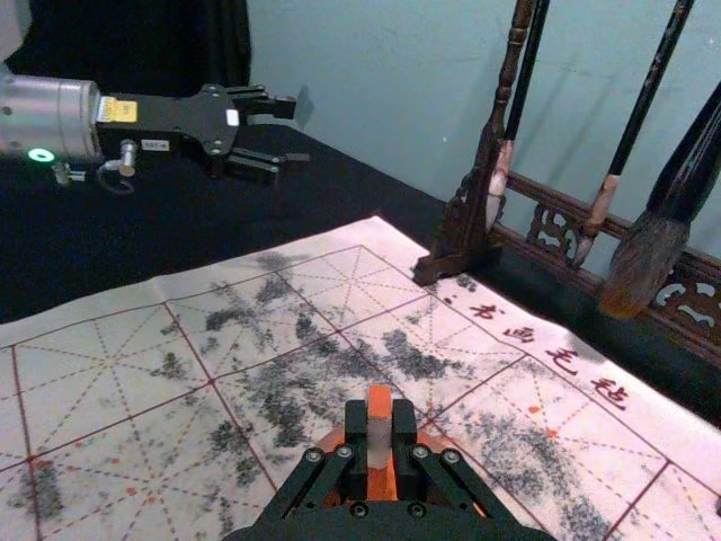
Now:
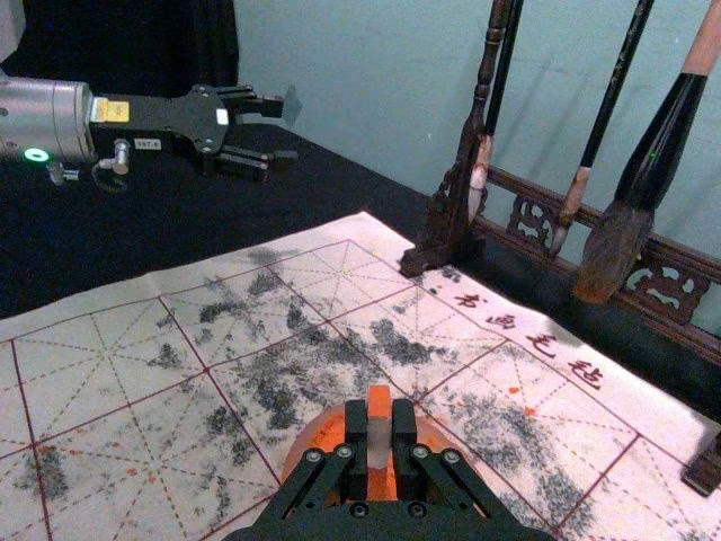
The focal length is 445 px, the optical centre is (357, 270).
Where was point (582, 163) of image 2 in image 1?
[611, 171]
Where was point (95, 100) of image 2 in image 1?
[102, 100]
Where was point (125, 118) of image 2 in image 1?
[133, 119]
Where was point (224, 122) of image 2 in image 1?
[235, 123]
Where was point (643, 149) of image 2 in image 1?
[680, 157]
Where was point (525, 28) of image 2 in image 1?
[547, 29]
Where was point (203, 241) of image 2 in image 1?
[211, 245]
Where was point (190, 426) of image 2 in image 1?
[193, 442]
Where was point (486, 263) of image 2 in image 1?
[503, 272]
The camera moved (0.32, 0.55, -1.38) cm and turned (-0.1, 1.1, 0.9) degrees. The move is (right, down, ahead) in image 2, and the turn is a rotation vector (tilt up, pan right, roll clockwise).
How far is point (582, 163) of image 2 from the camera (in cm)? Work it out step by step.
In image 1: (611, 171)
Lens distortion: small
Without the rotation = (611, 171) rotated by (0.1, -1.1, -0.9) degrees = (598, 167)
Parallax in x = 598 - 582 = 16 px
Pixels from centre = 598 - 357 = 241 px
Depth = (focal length · move right - pixels from centre · move ahead) / parallax = (445 · 0.32 - 241 · (-1.38)) / 16 = (142.4 - (-332.58)) / 16 = 474.98 / 16 = 29.7 cm
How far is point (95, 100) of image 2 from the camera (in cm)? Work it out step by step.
In image 1: (102, 100)
Lens distortion: small
Without the rotation = (102, 100) rotated by (0.1, -1.1, -0.9) degrees = (88, 101)
Parallax in x = 88 - 95 = -7 px, too small to triangulate
Depth ≈ 32.6 cm
